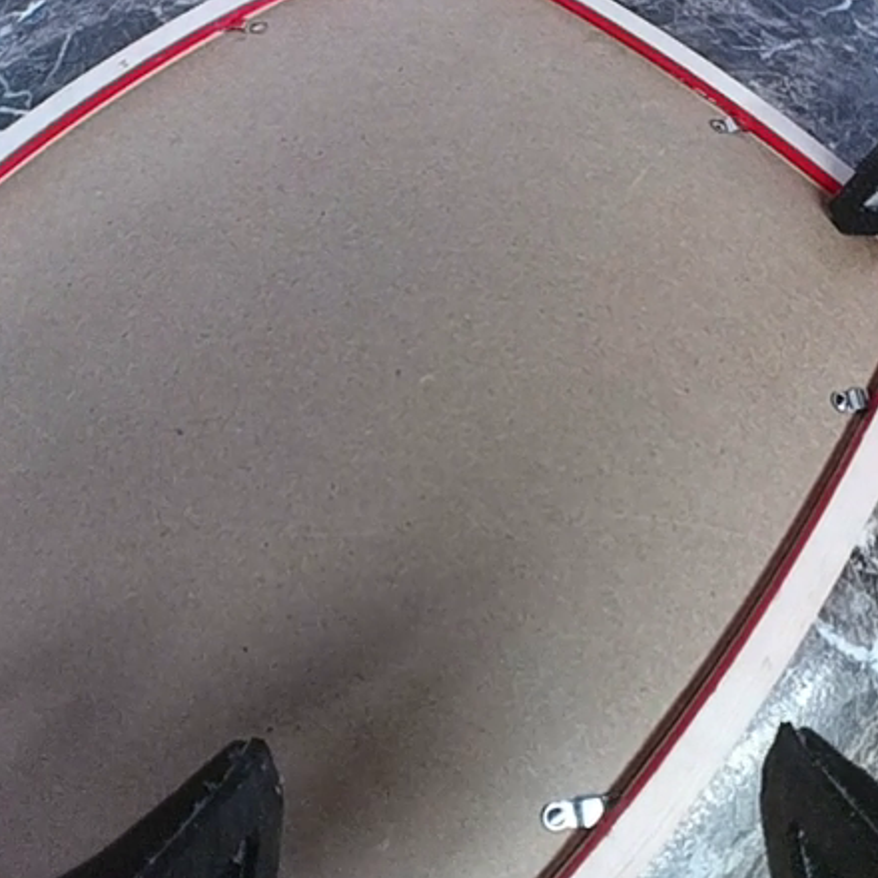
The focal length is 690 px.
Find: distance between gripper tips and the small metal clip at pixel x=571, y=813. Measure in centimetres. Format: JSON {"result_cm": 9}
